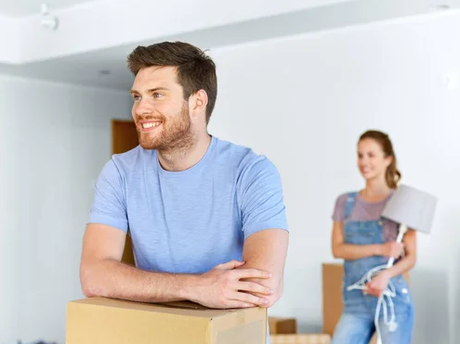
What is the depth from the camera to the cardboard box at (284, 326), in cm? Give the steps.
Opposite edges: (268, 325), (297, 325)
Actual size across the view ≈ 17.4 cm
Size in pixels = 297 − 268 = 29 px
Focal length ≈ 760 px
Distance = focal length × actual size / size in pixels = 760 × 17.4 / 29 = 456.0 cm
